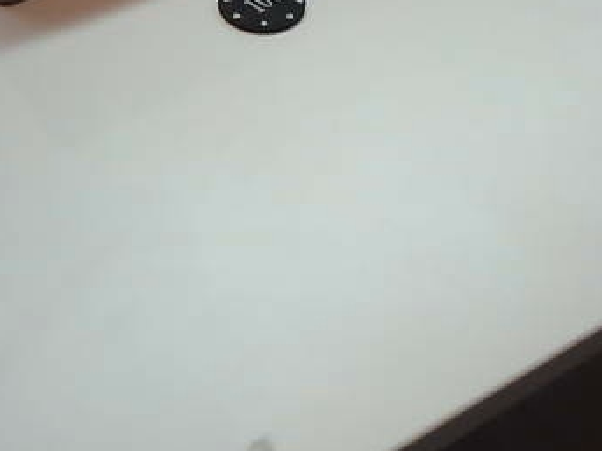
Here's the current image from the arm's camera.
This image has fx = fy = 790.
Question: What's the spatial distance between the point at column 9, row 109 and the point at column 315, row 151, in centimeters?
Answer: 11.6

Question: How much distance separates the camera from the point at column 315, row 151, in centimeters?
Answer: 29.7

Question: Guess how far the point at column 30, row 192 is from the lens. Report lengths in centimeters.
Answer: 28.1

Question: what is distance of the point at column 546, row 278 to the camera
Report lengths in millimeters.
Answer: 266

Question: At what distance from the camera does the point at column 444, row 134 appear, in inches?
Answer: 12.0

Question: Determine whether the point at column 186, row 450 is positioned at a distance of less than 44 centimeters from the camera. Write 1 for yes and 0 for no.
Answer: 1

